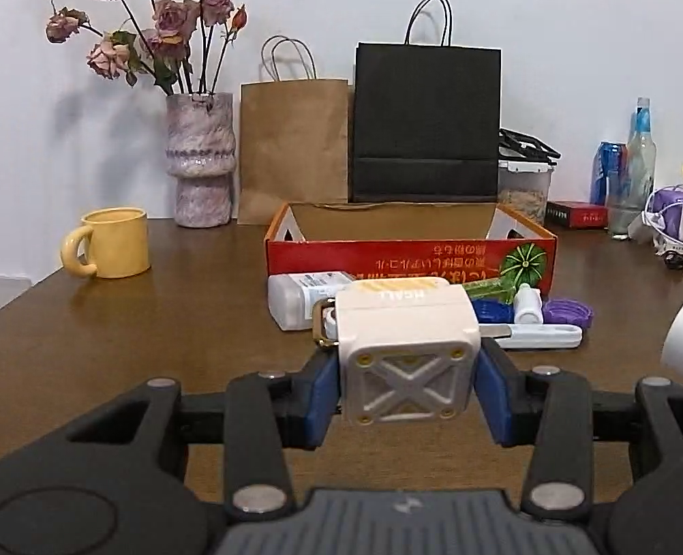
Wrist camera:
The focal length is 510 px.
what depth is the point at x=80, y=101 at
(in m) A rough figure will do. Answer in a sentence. Along the camera's viewing axis, the point at x=80, y=101 is 0.94 metres out.
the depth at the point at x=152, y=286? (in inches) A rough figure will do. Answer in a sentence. The point at x=152, y=286 has a depth from the camera of 24 inches.
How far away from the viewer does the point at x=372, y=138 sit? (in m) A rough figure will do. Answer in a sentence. The camera is separated from the point at x=372, y=138 by 0.84 metres.
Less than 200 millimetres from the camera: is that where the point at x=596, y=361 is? no
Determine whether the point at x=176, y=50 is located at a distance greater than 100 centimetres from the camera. no
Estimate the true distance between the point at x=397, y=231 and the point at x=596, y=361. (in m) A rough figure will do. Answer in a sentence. The distance of the point at x=397, y=231 from the point at x=596, y=361 is about 0.41 metres.
